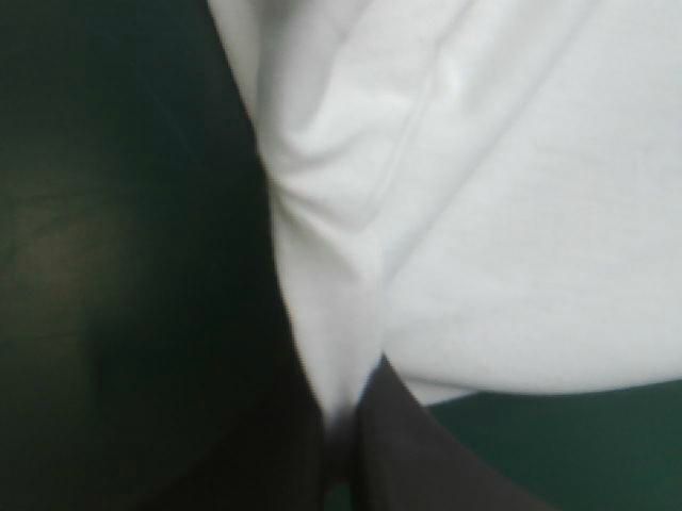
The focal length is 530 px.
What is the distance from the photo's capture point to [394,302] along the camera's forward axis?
0.123 meters

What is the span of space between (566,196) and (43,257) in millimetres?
122

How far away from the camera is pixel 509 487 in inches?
2.48

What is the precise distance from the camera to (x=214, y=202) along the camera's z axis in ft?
0.381

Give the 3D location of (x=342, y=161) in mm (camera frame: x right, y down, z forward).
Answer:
(1, -15, 117)

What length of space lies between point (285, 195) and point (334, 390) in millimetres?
43

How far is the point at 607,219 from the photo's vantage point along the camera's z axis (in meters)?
0.133

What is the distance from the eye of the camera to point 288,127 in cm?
11.4

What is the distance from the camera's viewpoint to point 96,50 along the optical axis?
0.110 m

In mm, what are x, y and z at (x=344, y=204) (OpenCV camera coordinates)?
(2, -5, 117)

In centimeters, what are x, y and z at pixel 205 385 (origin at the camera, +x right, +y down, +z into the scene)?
(-3.0, 3.6, 12.2)

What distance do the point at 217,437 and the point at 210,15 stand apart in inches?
3.71

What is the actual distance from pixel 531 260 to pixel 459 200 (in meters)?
0.025

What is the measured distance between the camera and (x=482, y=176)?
0.126m

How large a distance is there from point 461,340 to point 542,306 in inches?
0.91

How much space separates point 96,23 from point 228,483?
93 mm

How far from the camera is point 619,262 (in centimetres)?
13.4

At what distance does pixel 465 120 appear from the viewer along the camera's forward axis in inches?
4.72
